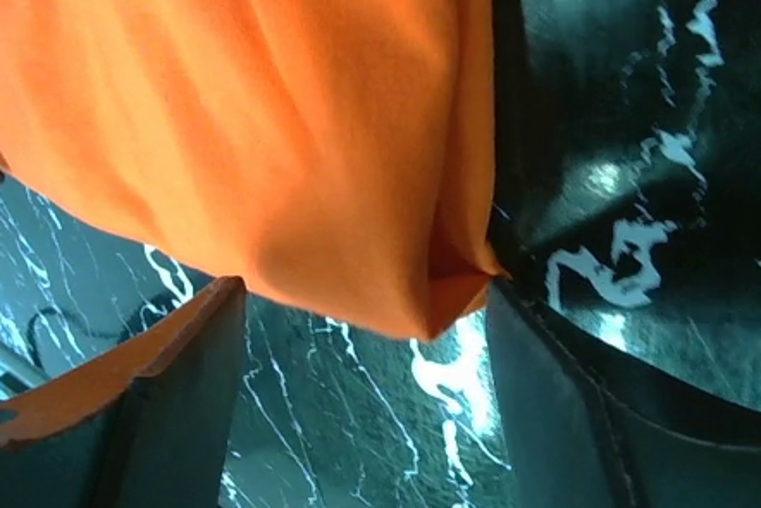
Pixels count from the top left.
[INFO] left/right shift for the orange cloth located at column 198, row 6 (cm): 3.3 left
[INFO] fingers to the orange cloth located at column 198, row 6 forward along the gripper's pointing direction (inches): 1.5
